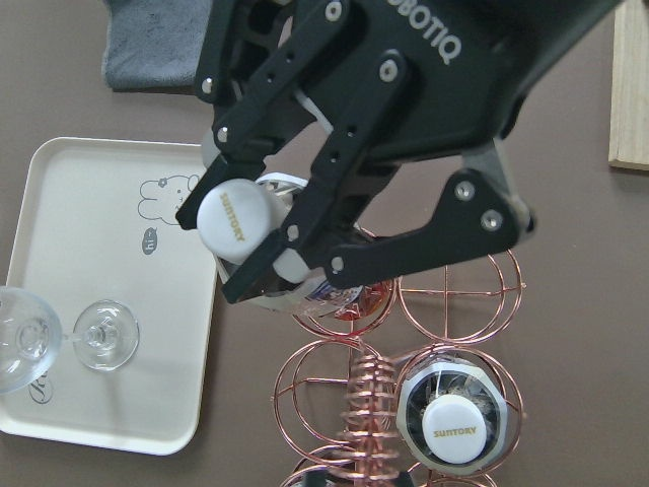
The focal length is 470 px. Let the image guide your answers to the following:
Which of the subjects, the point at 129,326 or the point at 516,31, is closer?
the point at 516,31

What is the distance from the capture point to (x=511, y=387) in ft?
1.421

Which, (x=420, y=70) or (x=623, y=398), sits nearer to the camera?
(x=420, y=70)

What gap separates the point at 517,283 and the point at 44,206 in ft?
1.622

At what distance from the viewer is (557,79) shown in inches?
18.67

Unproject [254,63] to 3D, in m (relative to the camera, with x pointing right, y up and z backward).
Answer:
(-0.025, 0.065, -0.167)

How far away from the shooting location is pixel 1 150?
524 mm

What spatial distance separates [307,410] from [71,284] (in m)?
0.276

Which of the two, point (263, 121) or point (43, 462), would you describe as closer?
point (263, 121)

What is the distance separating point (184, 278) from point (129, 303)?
6.2cm

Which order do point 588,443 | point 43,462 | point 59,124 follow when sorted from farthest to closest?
1. point 59,124
2. point 43,462
3. point 588,443

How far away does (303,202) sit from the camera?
153mm

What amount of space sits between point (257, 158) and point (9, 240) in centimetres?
45.4

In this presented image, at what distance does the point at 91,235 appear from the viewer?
0.496m

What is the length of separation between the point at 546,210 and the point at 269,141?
36.9 cm

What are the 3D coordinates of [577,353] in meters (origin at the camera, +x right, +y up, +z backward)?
(0.232, -0.098, -0.432)

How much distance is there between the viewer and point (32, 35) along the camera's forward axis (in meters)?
0.544

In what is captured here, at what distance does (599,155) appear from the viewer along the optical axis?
0.458 meters

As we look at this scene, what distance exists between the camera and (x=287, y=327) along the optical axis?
0.463 m

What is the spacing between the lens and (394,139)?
13.4cm

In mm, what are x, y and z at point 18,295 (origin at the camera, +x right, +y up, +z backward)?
(-221, -36, -339)

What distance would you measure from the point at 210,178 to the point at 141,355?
1.137ft

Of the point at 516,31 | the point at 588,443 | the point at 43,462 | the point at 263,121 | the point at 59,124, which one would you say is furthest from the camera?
the point at 59,124
